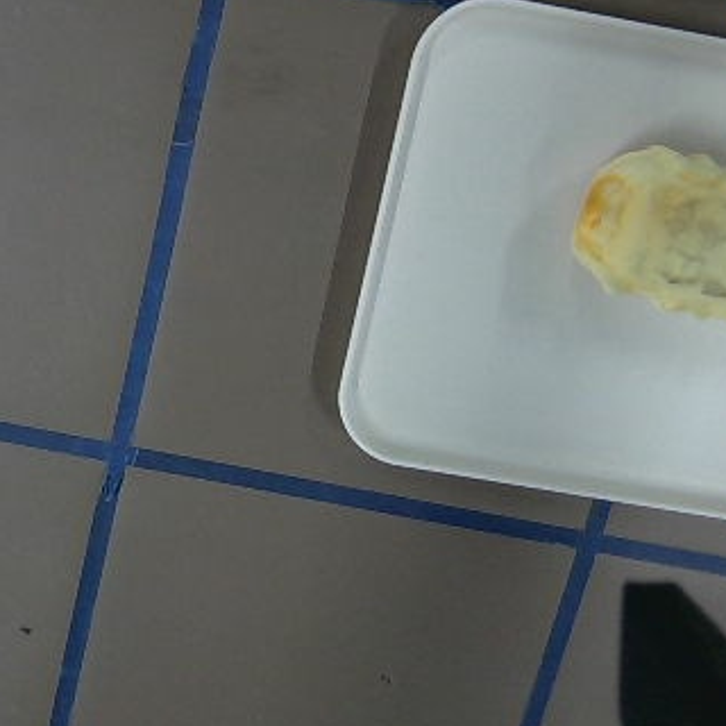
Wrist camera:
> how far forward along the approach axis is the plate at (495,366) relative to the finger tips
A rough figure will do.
Approximately 13 inches.
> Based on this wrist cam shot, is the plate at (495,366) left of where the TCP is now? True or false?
False.
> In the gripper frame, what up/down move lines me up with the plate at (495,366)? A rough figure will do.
2 inches down.
